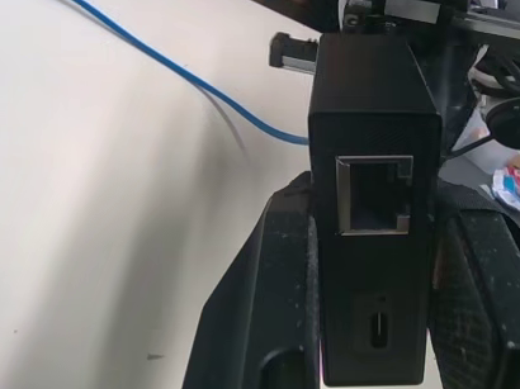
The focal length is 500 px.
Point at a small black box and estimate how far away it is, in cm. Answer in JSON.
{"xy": [373, 121], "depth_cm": 7.7}
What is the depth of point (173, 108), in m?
0.34
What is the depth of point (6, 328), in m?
0.18
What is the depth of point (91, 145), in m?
0.28
